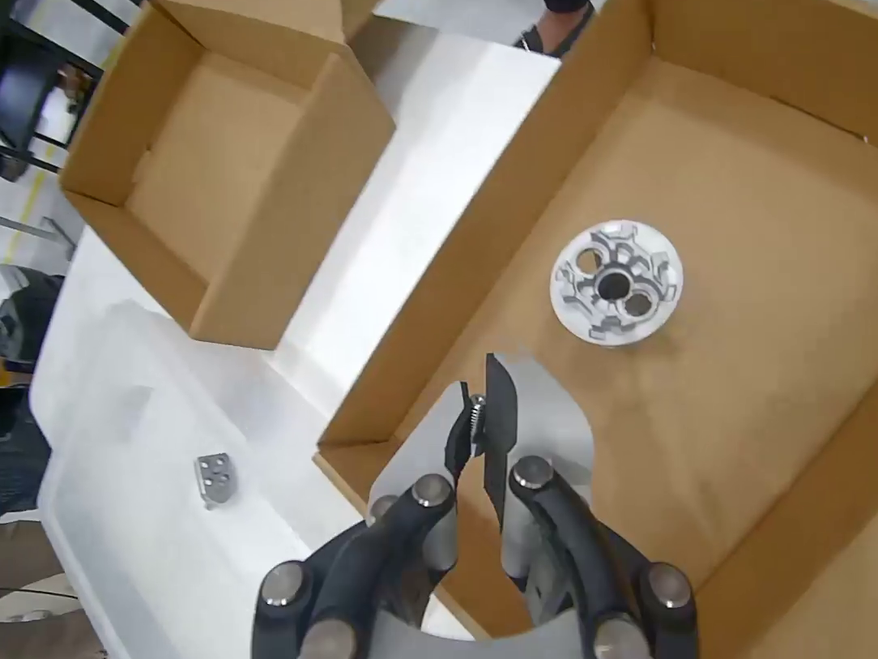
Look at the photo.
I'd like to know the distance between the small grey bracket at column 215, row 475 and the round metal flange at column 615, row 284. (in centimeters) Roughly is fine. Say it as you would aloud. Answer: thirty-four centimetres
